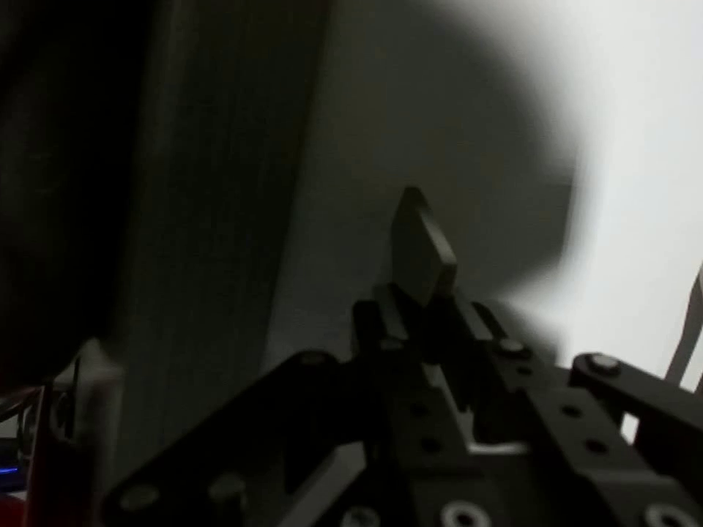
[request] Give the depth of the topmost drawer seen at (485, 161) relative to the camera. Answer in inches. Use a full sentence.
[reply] The distance between the lens and the topmost drawer seen at (485, 161) is 6.7 inches.
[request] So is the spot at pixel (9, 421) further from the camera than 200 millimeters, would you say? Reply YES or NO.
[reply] YES.
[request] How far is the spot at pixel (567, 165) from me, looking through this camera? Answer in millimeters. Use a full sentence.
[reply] The spot at pixel (567, 165) is at a depth of 176 millimeters.
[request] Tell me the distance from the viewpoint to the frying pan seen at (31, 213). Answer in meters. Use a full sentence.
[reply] The frying pan seen at (31, 213) appears at a camera distance of 0.160 meters.
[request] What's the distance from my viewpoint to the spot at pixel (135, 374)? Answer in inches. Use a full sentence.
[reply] In this image, the depth of the spot at pixel (135, 374) is roughly 5.9 inches.
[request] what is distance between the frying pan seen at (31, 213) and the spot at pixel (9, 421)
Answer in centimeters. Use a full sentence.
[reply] The real-world distance between the frying pan seen at (31, 213) and the spot at pixel (9, 421) is approximately 57.6 centimeters.
